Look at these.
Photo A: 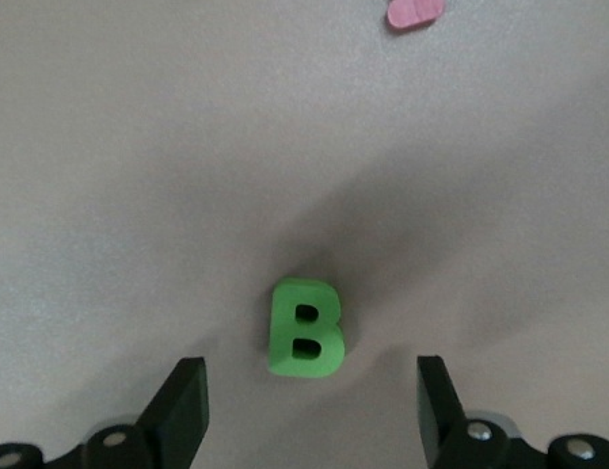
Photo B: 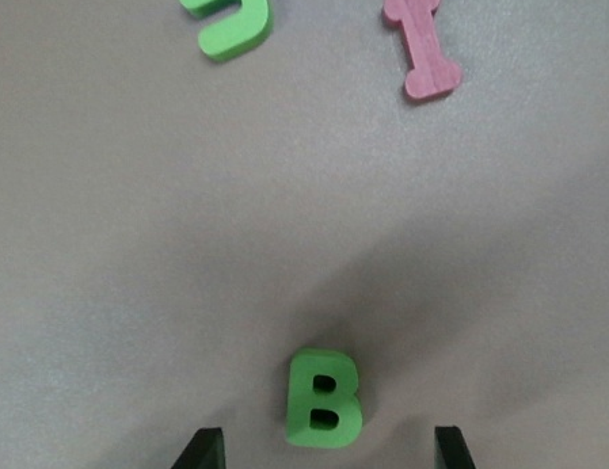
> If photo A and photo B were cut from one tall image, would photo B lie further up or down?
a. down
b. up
b
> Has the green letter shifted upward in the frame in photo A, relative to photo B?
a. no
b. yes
b
